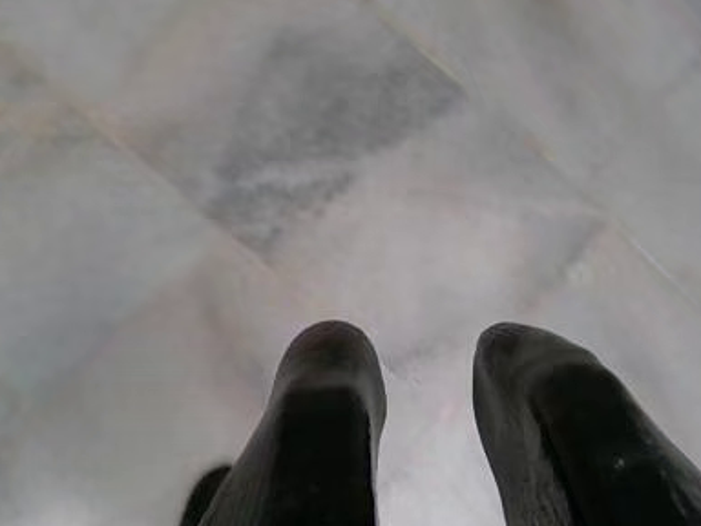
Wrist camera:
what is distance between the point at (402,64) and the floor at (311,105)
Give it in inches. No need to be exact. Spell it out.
four inches
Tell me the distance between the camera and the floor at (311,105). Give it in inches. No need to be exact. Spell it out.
twenty-seven inches
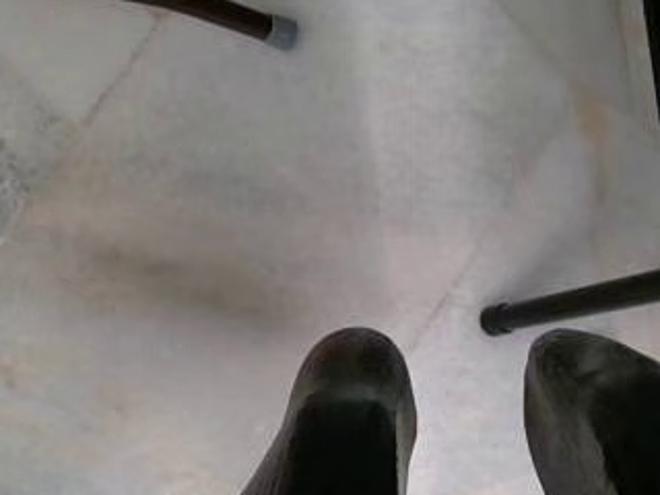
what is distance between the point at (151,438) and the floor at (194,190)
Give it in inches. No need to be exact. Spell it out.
eight inches
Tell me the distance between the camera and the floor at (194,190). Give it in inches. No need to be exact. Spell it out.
twenty-seven inches
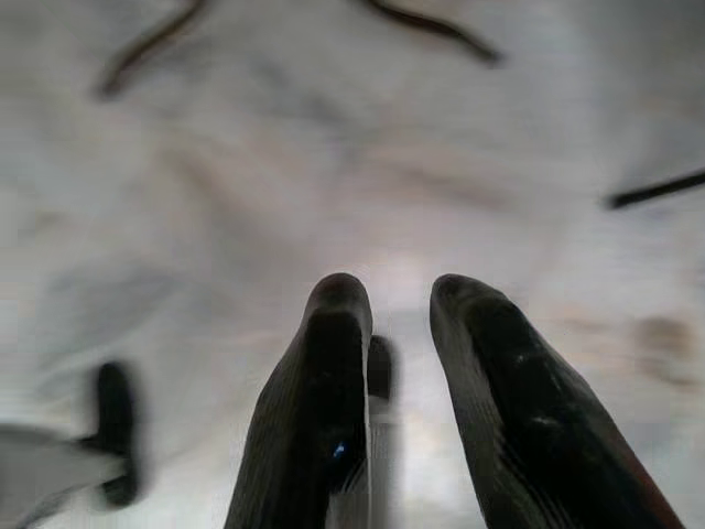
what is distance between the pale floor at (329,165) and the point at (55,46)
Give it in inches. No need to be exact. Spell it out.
twenty-two inches
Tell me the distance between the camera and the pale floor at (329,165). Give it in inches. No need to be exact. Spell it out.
twenty-nine inches
